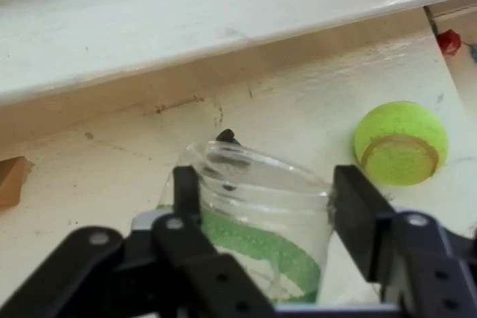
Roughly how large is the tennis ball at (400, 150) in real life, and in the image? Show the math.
True span: about 5.9 cm
Edge pixels: (400, 101), (400, 185)
Apparent span = 185 - 101 = 84 px
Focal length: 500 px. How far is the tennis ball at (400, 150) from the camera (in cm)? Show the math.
Depth = focal length * true span / apparent span = 500 * 5.9 / 84 = 35.1 cm
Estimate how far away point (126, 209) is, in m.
0.285
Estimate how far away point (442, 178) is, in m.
0.437
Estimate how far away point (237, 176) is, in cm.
17.8
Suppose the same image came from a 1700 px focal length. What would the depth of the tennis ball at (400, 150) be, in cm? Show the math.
Depth = focal length * true span / apparent span = 1700 * 5.9 / 84 = 119.4 cm
